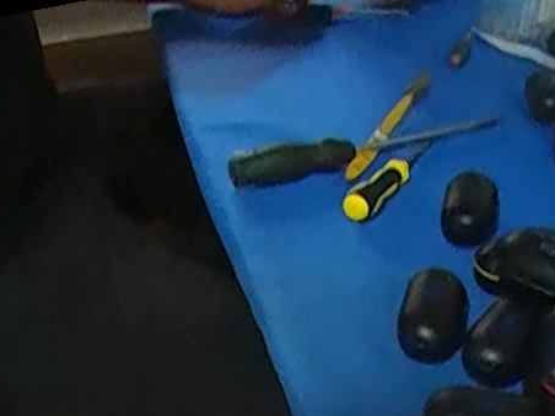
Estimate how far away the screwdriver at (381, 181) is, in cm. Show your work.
Opposite edges: (342, 209), (432, 143)
Real size across the line of sight ≈ 9.1 cm
Size in pixels = sqrt((432 - 342)^2 + (209 - 143)^2) = 112 px
Focal length ≈ 760 px
Distance = focal length * real size / size in pixels = 760 * 9.1 / 112 = 61.8 cm
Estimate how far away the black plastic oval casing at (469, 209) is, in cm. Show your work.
Opposite edges: (468, 170), (468, 248)
Real size across the line of sight ≈ 5.8 cm
Size in pixels = 248 - 170 = 78 px
Distance = focal length * real size / size in pixels = 760 * 5.8 / 78 = 56.5 cm
